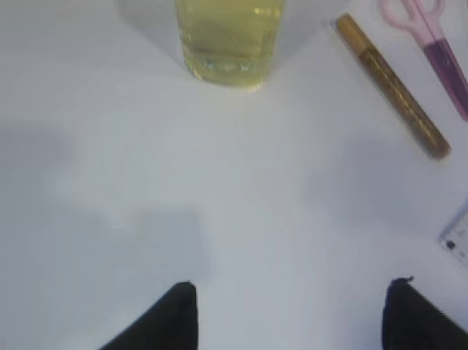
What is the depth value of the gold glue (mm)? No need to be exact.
314 mm

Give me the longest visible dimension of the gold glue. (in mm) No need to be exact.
126 mm

